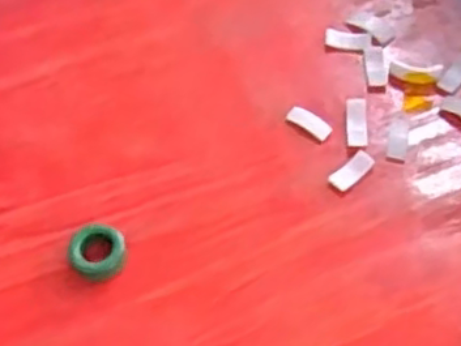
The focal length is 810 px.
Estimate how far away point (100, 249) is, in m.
0.451
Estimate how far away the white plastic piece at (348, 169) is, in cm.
49.2
